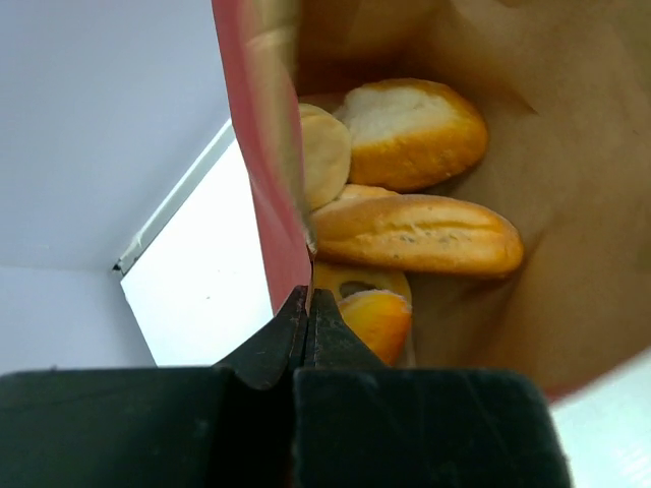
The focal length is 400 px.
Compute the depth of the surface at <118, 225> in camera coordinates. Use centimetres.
roughly 57.2 centimetres

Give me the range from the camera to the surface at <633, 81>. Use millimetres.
roughly 246 millimetres

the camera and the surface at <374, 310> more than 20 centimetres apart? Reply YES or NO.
YES

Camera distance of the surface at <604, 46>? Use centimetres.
roughly 24.8 centimetres

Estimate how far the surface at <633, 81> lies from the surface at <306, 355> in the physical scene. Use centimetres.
roughly 28.2 centimetres

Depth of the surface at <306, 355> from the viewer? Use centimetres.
roughly 8.6 centimetres

